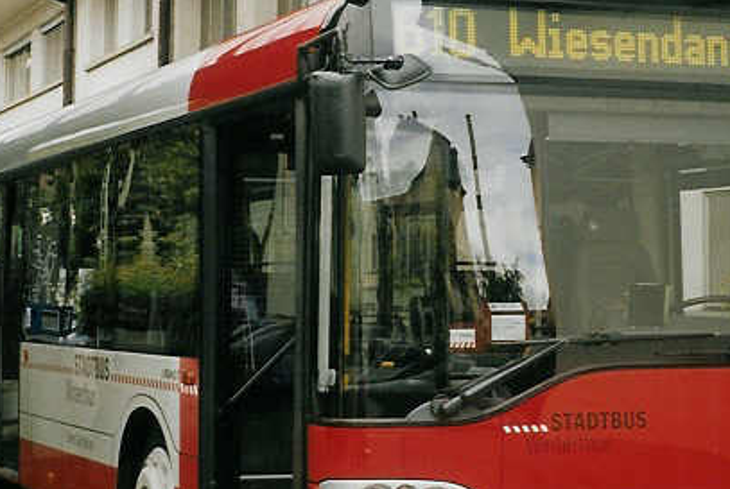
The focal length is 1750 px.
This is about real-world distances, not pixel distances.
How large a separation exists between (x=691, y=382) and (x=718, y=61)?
1.43m

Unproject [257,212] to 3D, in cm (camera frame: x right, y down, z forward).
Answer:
(-55, -16, 890)

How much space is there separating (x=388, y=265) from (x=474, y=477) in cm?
93

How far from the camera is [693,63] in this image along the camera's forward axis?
766 cm

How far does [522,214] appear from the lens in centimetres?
719

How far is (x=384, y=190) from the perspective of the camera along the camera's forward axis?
282 inches

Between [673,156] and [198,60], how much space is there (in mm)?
3091

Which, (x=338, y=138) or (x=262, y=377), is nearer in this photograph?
(x=338, y=138)

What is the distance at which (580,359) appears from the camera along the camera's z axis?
7.25 metres

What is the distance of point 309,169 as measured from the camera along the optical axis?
7493mm

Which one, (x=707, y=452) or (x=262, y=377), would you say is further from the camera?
(x=262, y=377)

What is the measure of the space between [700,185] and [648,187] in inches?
11.7

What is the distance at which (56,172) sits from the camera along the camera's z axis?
1196 centimetres

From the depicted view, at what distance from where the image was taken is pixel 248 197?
29.5 ft

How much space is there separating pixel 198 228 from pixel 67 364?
2.63 meters

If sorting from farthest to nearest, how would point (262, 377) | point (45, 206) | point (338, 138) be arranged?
1. point (45, 206)
2. point (262, 377)
3. point (338, 138)

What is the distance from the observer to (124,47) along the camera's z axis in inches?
1043

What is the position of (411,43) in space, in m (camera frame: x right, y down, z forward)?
(0.19, -0.84, 7.27)

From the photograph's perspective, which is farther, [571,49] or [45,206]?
[45,206]

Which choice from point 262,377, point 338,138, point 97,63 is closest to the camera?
point 338,138

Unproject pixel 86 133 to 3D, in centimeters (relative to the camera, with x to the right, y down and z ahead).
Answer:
(-180, -72, 1133)

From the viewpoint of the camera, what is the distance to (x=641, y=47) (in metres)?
7.62

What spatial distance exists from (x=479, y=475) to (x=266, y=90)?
2193mm
